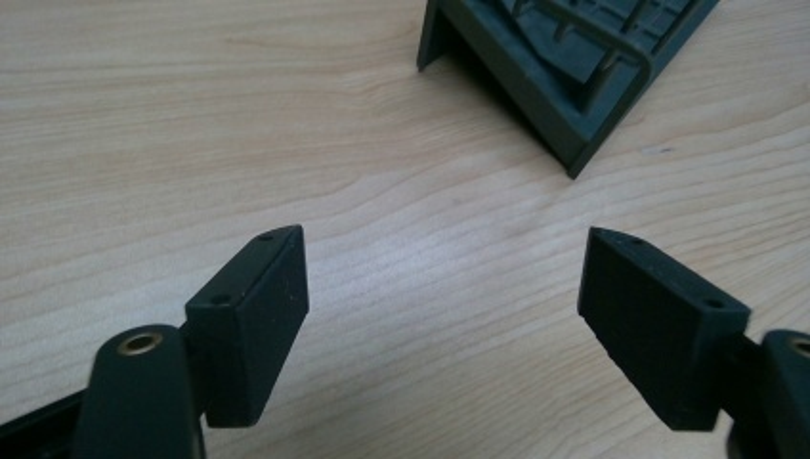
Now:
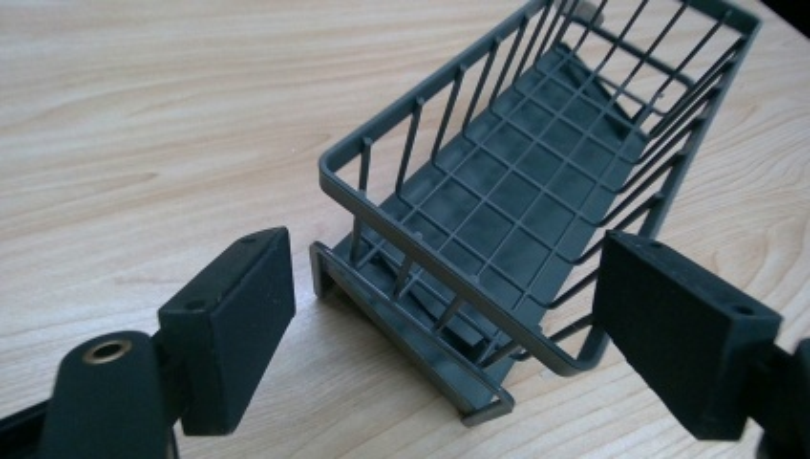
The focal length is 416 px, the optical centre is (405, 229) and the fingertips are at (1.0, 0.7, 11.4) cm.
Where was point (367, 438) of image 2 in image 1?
[477, 176]
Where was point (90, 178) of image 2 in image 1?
out of view
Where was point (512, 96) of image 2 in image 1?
out of view
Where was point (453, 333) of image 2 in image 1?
[565, 74]
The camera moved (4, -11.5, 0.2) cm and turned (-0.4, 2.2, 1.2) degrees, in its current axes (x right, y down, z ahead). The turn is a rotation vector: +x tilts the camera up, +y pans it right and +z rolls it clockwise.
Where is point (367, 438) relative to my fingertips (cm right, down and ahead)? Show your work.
Same point in image 1: (477, 176)
Lens distortion: small
Corrected for the turn = (477, 176) rotated by (0.4, -2.2, -1.2) degrees = (460, 172)
Shift in y = 172 - 438 = -266 px
Pixels from centre = 172 - 229 = -57 px
Depth = (focal length * move down - pixels from centre * move ahead) / shift = (416 * (-11.5) - (-57) * 0.2) / (-266) = (-4784 - (-11.4)) / (-266) = -4772.6 / (-266) = 17.9 cm
Right of the camera = (x - centre x) * depth / focal length = (367 - 405) * 17.9 / 416 = -1.6 cm
Down from the camera = (y - centre y) * depth / focal length = (438 - 229) * 17.9 / 416 = 9.0 cm
Offset = (right, down, depth) - fingertips = (-1.6, 9.0, 17.9) - (1.0, 0.7, 11.4) = (-2.6, 8.3, 6.5) cm
Would closing now pinch that exact spot? no
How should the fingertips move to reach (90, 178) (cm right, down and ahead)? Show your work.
Same point in image 1: out of view, so can't triangulate
Depth: about 21.6 cm
Right of the camera: about -16.5 cm
Down from the camera: about -2.7 cm
Offset = (right, down, depth) - fingertips = (-16.5, -2.7, 21.6) - (1.0, 0.7, 11.4) = (-17.5, -3.4, 10.2) cm
Would closing now pinch that exact spot? no
